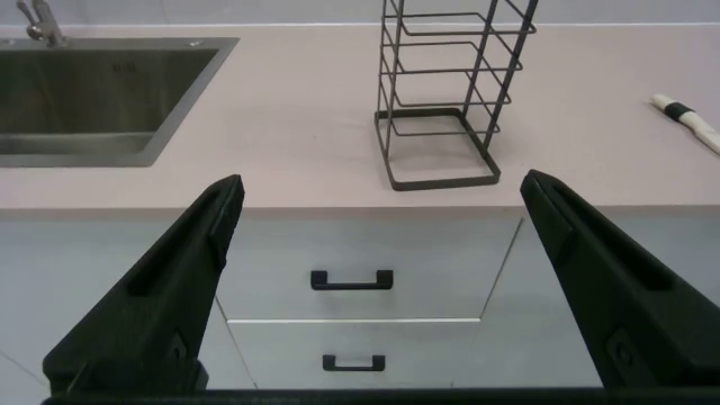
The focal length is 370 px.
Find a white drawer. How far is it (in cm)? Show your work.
Pixel: (423, 348)
Edge pixels: (243, 355), (467, 353)
Apparent size = √((467 - 243)² + (355 - 353)²) = 224 px
Real size ≈ 36.4 cm
Distance = focal length × real size / apparent size = 370 × 36.4 / 224 = 60.1 cm
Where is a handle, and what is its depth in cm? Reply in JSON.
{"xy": [318, 275], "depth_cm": 44.6}
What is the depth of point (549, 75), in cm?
61.2
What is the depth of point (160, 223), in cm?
37.9
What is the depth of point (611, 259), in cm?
8.6
